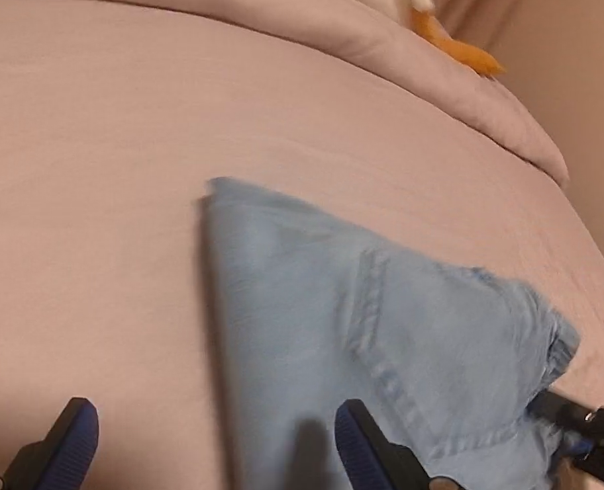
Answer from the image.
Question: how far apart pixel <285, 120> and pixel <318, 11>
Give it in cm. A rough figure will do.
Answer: 26cm

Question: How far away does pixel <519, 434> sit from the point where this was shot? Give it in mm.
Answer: 192mm

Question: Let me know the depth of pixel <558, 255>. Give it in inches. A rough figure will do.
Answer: 19in

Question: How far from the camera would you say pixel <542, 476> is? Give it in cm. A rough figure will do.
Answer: 19cm

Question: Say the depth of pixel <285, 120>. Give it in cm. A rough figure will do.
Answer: 32cm

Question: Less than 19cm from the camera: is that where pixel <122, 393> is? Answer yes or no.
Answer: yes

